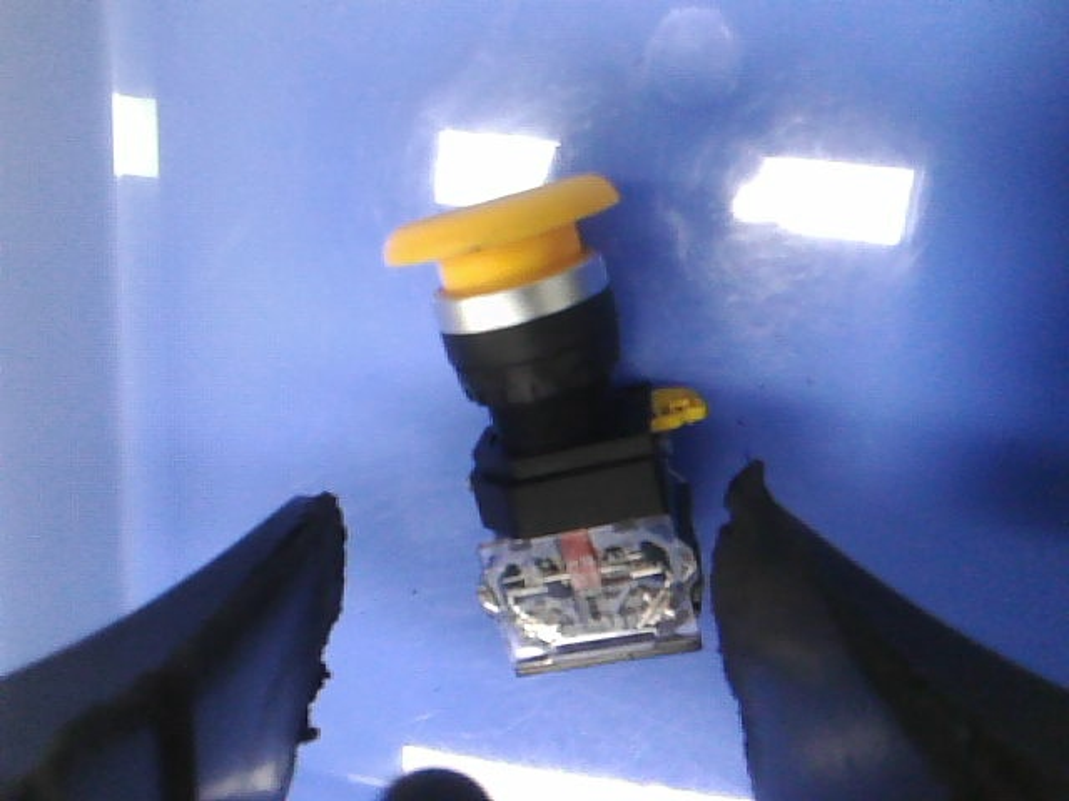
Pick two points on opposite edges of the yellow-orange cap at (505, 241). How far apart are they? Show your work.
Physical size ~ 1.3 cm
Edges: (494, 200), (517, 284)
Size in pixels = sqrt((517 - 494)**2 + (284 - 200)**2) = 87 px
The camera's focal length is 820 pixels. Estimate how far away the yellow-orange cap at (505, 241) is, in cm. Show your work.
Distance = focal length * physical size / size in pixels = 820 * 1.3 / 87 = 12.3 cm
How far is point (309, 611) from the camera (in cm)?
10.4
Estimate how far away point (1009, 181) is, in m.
0.139
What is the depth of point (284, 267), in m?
0.165
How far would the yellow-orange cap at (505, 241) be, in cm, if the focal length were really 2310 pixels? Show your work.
Distance = focal length * physical size / size in pixels = 2310 * 1.3 / 87 = 34.5 cm
